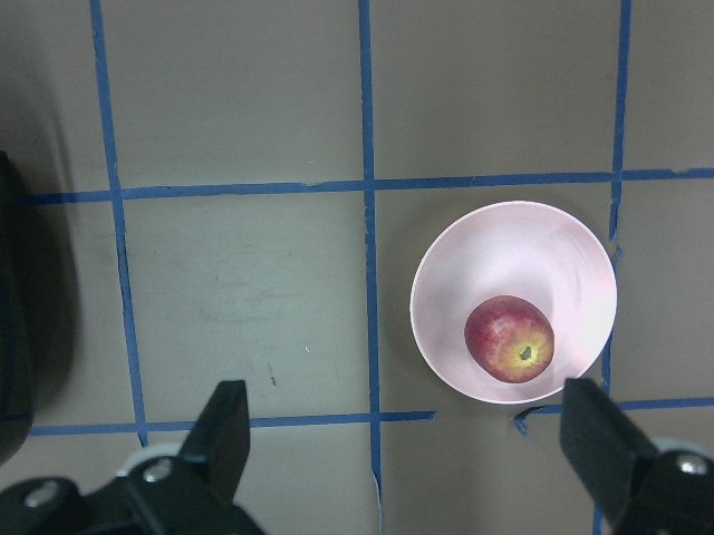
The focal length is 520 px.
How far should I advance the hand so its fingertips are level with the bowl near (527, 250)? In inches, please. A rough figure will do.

Around 14 in.

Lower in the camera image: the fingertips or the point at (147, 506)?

The point at (147, 506).

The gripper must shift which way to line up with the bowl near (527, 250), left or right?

Right.

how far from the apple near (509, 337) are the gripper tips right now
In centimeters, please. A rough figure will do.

Around 31 cm.

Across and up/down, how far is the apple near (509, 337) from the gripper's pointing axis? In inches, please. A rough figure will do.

Right by 4 in, down by 3 in.

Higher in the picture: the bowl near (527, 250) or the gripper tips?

The bowl near (527, 250).

